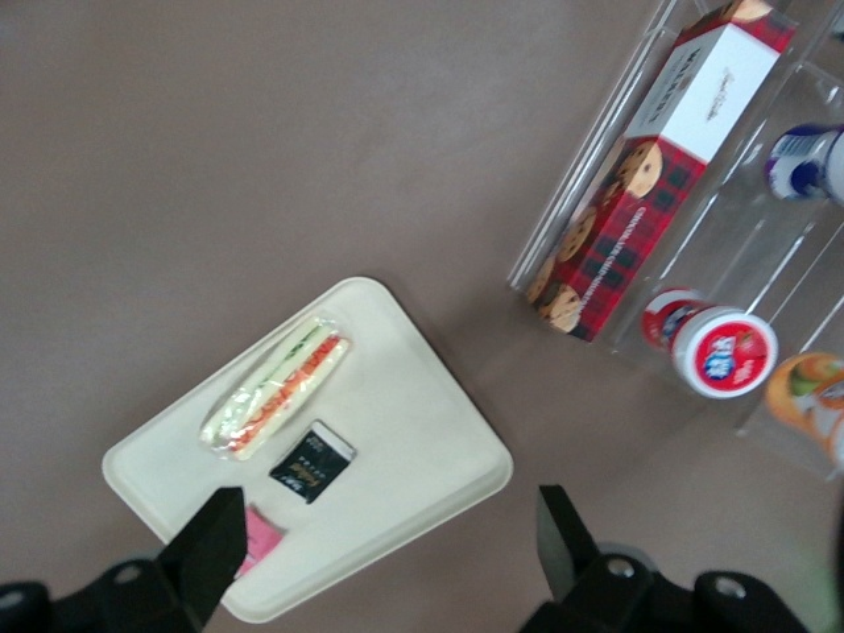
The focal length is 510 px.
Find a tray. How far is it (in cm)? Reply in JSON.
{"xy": [431, 458], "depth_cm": 52.1}
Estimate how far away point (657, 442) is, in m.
0.506
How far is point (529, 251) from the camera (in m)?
0.464
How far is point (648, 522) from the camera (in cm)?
53.0
